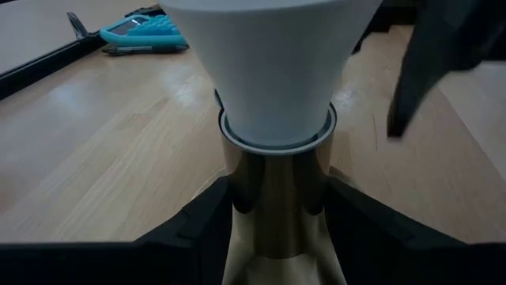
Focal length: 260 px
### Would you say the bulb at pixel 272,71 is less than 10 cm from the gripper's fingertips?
yep

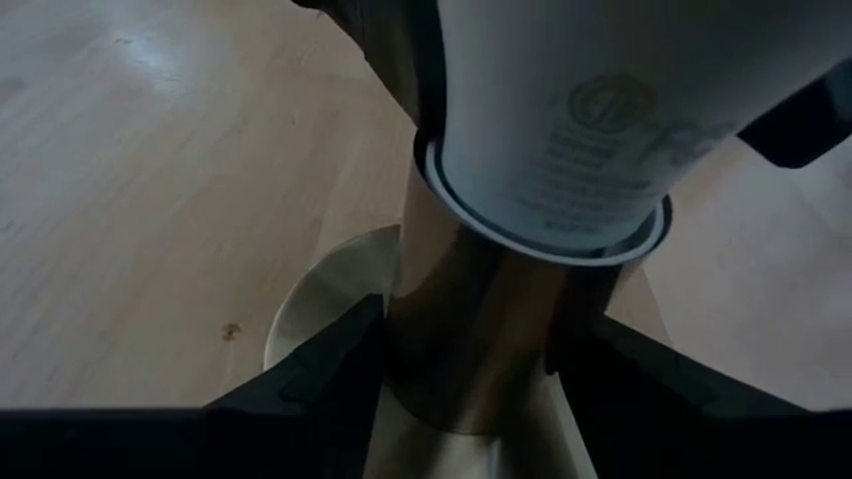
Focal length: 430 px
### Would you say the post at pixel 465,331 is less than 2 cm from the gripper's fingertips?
nope

